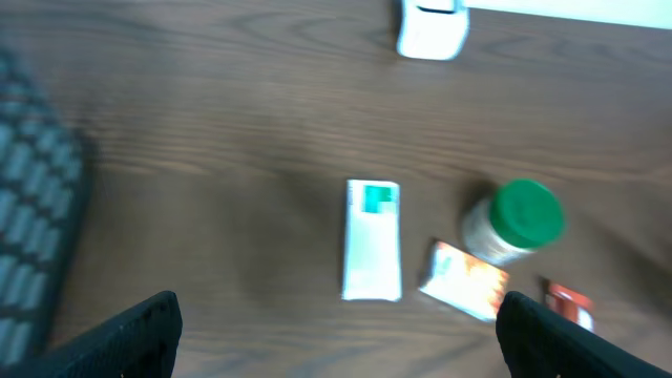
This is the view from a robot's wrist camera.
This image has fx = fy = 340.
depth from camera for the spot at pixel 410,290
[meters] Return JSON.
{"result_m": 0.347}
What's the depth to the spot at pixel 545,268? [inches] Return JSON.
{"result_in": 15.0}
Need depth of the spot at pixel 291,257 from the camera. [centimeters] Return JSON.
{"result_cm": 34.4}
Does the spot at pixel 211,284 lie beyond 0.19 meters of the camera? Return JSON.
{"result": true}
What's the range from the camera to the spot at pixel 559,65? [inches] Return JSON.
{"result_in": 21.4}
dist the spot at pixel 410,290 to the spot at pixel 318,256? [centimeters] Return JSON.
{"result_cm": 9.9}
